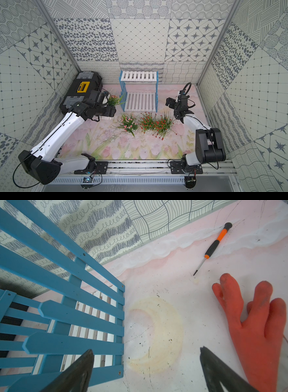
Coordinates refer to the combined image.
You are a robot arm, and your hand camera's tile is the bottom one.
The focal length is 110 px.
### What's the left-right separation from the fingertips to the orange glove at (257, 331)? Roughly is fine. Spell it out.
Right one hundred fifty-one millimetres

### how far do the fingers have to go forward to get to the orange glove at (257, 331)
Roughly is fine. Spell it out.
Forty-nine millimetres

